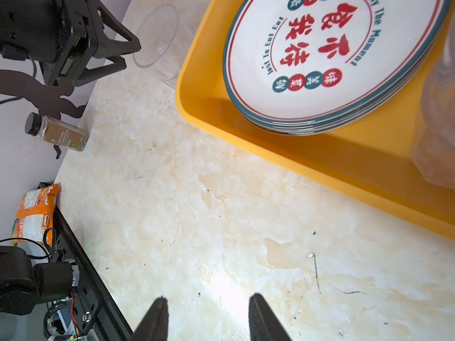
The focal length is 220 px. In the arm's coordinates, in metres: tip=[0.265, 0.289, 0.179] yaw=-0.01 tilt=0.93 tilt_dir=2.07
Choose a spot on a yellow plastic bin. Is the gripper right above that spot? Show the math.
Yellow plastic bin: at (355, 158)
Where the gripper would land: (293, 275)
Offset right in the picture ≈ 0.072 m
Offset up in the picture ≈ 0.103 m
Picture right, in the arm's axes = (cos(yaw), sin(yaw)) = (cos(-0.01), sin(-0.01)) = (1.000, -0.010)
Picture up, in the arm's axes = (-sin(yaw), cos(yaw)) = (0.010, 1.000)
Move = offset right × picture right + offset up × picture up = 0.072 × (1.000, -0.010) + 0.103 × (0.010, 1.000) = (0.073, 0.102) m
Goal = tip + move = (0.265, 0.289) + (0.073, 0.102) = (0.338, 0.391) m
Length of the move = √(0.073² + 0.102²) = 0.125 m
Lined up (within 0.02 m)? 0.125 ≥ 0.02, so no
